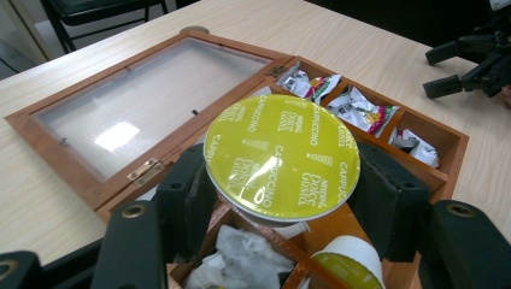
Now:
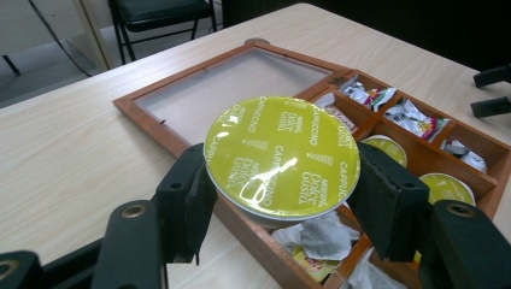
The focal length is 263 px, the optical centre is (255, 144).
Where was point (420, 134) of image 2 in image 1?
[366, 127]
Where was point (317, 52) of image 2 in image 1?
[262, 37]
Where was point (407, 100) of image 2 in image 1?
[353, 88]
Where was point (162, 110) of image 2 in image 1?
[67, 125]
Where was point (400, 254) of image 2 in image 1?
on the gripper
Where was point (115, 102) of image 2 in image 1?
[7, 119]
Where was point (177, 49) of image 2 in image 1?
[99, 46]
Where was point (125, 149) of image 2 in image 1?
[22, 178]
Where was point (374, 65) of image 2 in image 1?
[323, 48]
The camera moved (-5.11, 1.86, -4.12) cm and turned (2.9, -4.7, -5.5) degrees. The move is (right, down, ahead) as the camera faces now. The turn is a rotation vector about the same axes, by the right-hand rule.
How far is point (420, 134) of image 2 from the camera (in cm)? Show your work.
Match in image 1: (366, 127)
Lens distortion: small
Corrected for the turn = (366, 127) rotated by (-2.9, 4.7, 5.5) degrees = (393, 152)
Disparity in x = 393 - 420 = -27 px
Pixels from centre = 393 - 255 = 138 px
Depth = (focal length * move right - pixels from centre * move ahead) / disparity = (263 * (-5.11) - 138 * (-4.12)) / (-27) = (-1343.93 - (-568.56)) / (-27) = -775.37 / (-27) = 28.7 cm
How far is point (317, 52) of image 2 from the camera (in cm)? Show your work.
Match in image 1: (262, 37)
Lens distortion: small
Corrected for the turn = (262, 37) rotated by (-2.9, 4.7, 5.5) degrees = (293, 54)
Disparity in x = 293 - 317 = -24 px
Pixels from centre = 293 - 255 = 38 px
Depth = (focal length * move right - pixels from centre * move ahead) / disparity = (263 * (-5.11) - 38 * (-4.12)) / (-24) = (-1343.93 - (-156.56)) / (-24) = -1187.37 / (-24) = 49.5 cm
